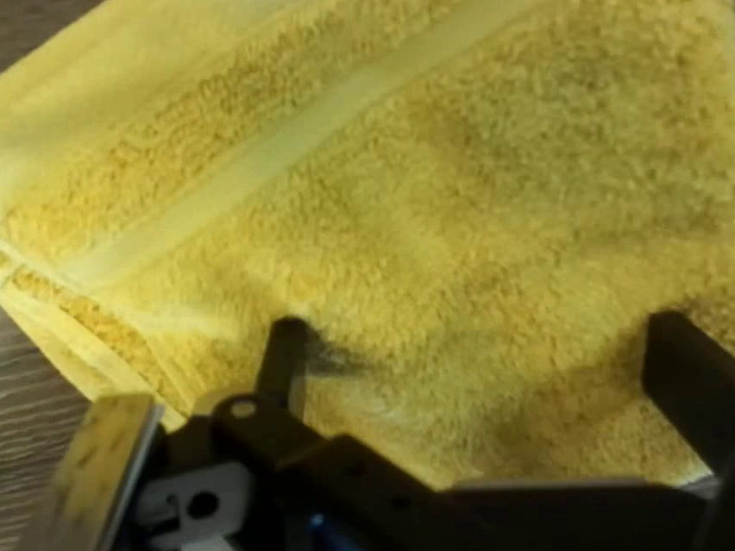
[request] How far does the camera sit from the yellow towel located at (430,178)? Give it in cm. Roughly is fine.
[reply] Roughly 15 centimetres.
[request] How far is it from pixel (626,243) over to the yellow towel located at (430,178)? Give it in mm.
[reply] Roughly 50 millimetres in a straight line.
